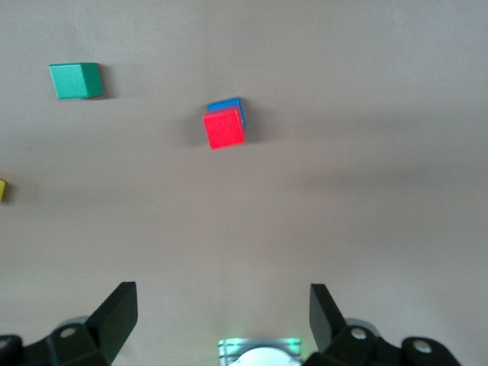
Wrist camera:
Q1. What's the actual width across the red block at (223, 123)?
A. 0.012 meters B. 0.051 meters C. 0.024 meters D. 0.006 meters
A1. B.

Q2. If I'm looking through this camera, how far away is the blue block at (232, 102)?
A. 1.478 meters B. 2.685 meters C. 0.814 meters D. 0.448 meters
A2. D.

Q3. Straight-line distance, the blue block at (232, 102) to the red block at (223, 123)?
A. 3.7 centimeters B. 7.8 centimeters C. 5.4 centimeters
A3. C.

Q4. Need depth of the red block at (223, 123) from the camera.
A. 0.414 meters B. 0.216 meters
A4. A.

